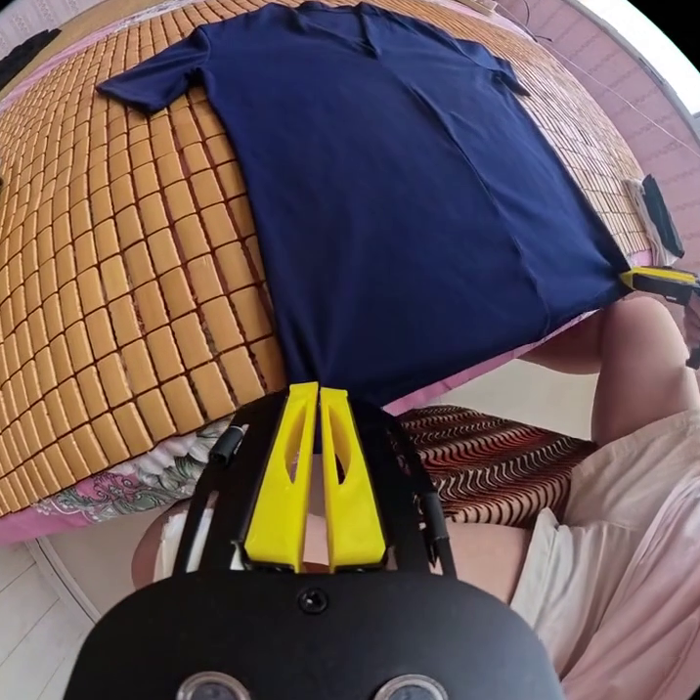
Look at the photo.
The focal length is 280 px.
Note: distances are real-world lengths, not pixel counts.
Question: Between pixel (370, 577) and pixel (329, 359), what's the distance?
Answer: approx 149 millimeters

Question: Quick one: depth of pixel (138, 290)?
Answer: Maybe 165 millimeters.

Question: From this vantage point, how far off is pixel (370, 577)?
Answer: Maybe 45 millimeters.

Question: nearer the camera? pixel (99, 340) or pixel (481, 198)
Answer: Going with pixel (99, 340).

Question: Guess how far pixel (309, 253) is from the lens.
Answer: The depth is 193 millimeters.

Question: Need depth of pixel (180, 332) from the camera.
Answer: Depth: 169 millimeters.

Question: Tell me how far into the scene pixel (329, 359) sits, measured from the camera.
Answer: The depth is 187 millimeters.

